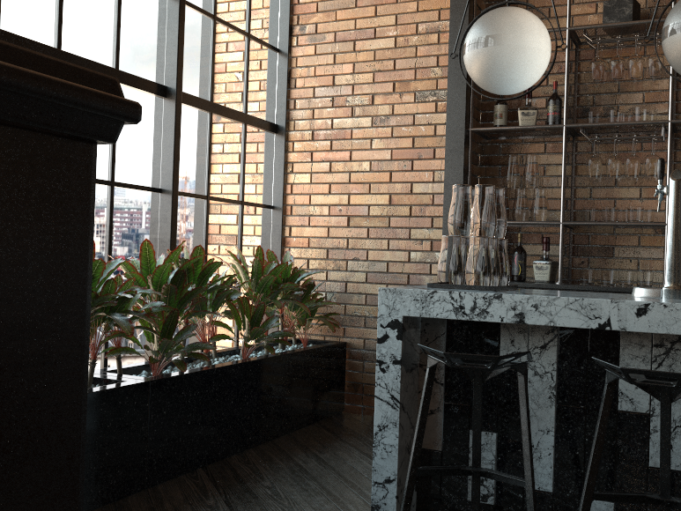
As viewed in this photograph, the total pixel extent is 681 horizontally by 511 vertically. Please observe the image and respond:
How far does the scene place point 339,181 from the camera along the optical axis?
5.15 metres

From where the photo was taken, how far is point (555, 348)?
2864mm

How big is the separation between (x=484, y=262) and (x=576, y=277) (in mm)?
2067

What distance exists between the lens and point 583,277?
4.60 m

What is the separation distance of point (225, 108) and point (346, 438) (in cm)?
208

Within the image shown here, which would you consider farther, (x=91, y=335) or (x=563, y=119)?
(x=563, y=119)

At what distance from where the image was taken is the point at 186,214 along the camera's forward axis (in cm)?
444

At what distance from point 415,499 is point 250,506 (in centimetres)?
66

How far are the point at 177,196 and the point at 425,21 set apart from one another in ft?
6.45

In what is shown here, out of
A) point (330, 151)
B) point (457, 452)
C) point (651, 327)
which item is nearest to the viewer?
point (651, 327)

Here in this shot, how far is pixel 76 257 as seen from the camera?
0.66m

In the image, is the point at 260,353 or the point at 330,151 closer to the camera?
the point at 260,353

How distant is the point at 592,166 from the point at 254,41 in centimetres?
225

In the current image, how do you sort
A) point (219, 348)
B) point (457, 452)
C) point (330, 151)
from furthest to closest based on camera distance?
1. point (330, 151)
2. point (219, 348)
3. point (457, 452)

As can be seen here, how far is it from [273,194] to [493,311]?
283 centimetres

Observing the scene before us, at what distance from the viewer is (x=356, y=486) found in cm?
345

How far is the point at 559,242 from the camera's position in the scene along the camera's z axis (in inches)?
181

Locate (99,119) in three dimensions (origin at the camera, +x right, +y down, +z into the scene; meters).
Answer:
(-0.20, -0.11, 0.65)

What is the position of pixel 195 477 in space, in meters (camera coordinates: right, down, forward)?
(-0.65, 0.99, 3.48)

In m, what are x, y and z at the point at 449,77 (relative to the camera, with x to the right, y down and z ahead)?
(0.67, -1.10, 4.84)

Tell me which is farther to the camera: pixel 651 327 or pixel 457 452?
pixel 457 452

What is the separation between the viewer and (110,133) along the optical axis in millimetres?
670

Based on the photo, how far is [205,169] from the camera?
4.60 m
